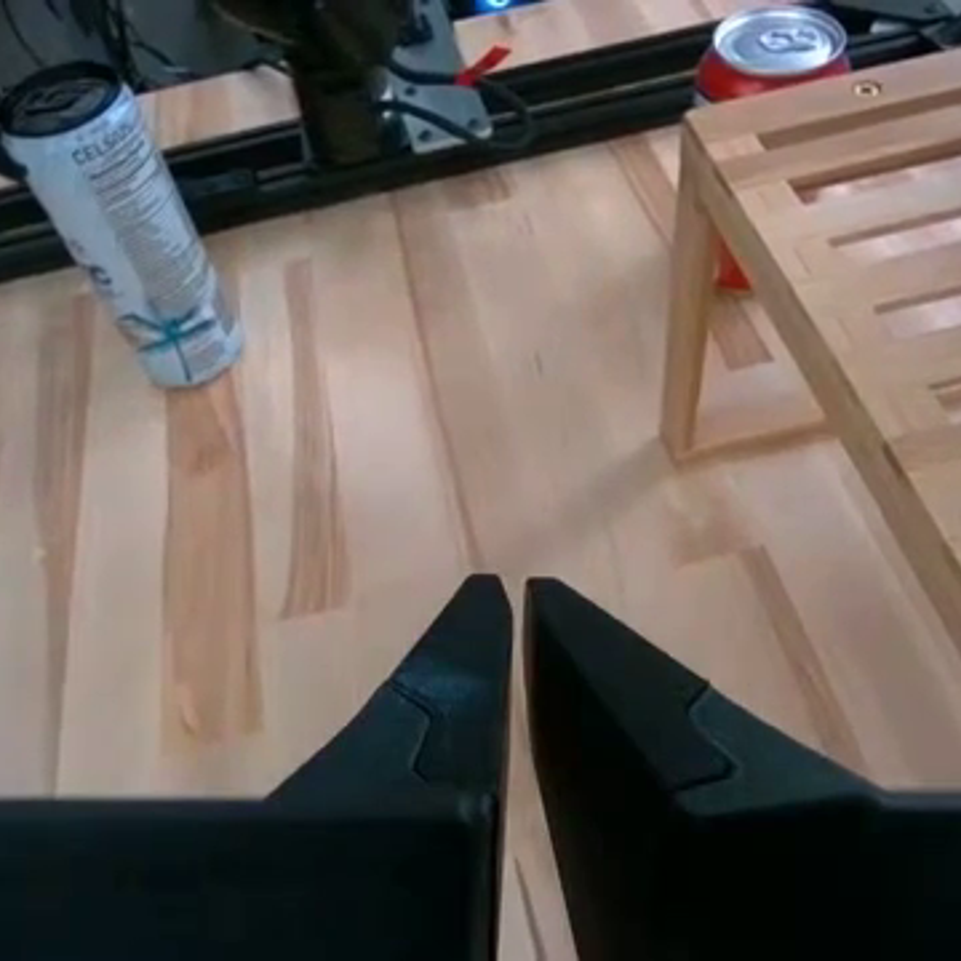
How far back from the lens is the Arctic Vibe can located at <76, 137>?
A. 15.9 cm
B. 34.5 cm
B. 34.5 cm
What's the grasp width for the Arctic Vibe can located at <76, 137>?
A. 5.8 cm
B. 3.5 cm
A. 5.8 cm
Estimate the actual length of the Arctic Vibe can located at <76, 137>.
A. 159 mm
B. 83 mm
A. 159 mm
